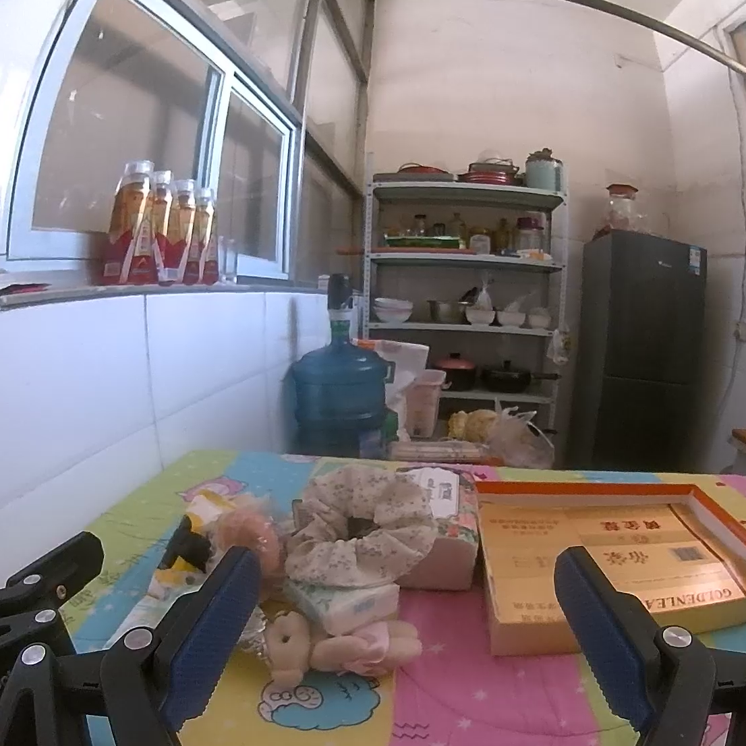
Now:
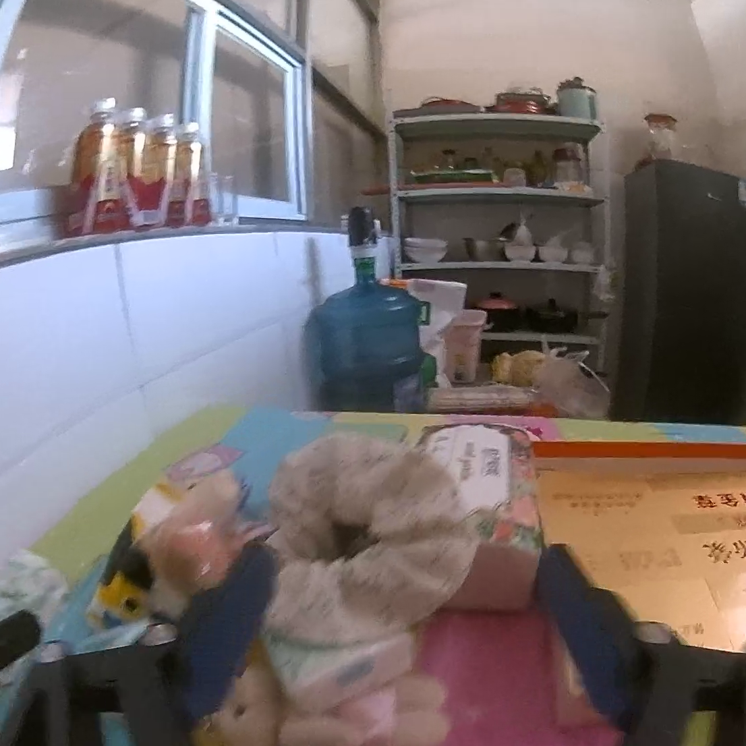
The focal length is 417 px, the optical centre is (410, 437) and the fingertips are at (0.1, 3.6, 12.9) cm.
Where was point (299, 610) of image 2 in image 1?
[330, 566]
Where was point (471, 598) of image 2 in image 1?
[429, 580]
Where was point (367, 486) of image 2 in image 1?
[371, 495]
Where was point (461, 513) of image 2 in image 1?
[428, 511]
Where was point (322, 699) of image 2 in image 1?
[342, 625]
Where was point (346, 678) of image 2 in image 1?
[359, 608]
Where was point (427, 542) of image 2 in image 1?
[407, 527]
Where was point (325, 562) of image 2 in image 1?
[344, 540]
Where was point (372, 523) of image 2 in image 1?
[374, 517]
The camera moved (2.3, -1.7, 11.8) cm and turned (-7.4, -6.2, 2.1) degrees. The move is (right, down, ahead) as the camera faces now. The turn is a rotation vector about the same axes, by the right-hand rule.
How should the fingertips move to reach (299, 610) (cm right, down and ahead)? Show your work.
Same point in image 1: (330, 566)
Lens distortion: significant, but it mostly cancels in the depth
Corrected for the turn = (330, 566) rotated by (7.4, 6.2, -2.1) degrees = (381, 509)
Parallax in y = 509 - 610 = -101 px
Pixels from centre = 509 - 437 = 72 px
Depth = (focal length * move down - pixels from centre * move ahead) / parallax = (417 * (-1.7) - 72 * 11.8) / (-101) = (-708.9 - 849.6) / (-101) = -1558.5 / (-101) = 15.4 cm
Right of the camera ~ -4.5 cm
Down from the camera ~ 7.0 cm
Offset = (right, down, depth) - fingertips = (-4.5, 7.0, 15.4) - (0.1, 3.6, 12.9) = (-4.6, 3.4, 2.5) cm
Between the fingers? no
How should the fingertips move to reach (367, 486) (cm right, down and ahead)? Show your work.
Same point in image 1: (371, 495)
Lens distortion: small
Corrected for the turn = (371, 495) rotated by (7.4, 6.2, -2.1) degrees = (418, 441)
Parallax in x = 418 - 367 = 51 px
Pixels from centre = 418 - 410 = 8 px
Depth = (focal length * move right - pixels from centre * move ahead) / parallax = (417 * 2.3 - 8 * 11.8) / 51 = (959.1 - 94.4) / 51 = 864.7 / 51 = 17.0 cm
Right of the camera = (x - centre x) * depth / focal length = (367 - 410) * 17.0 / 417 = -1.8 cm
Down from the camera = (y - centre y) * depth / focal length = (486 - 437) * 17.0 / 417 = 2.0 cm
Offset = (right, down, depth) - fingertips = (-1.8, 2.0, 17.0) - (0.1, 3.6, 12.9) = (-1.9, -1.6, 4.1) cm
Between the fingers? no
